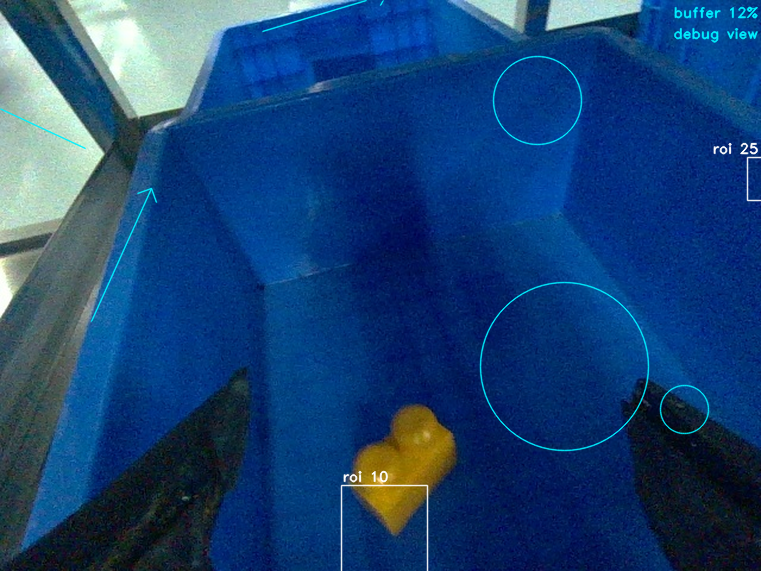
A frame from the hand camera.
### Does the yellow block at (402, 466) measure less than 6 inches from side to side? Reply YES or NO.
YES

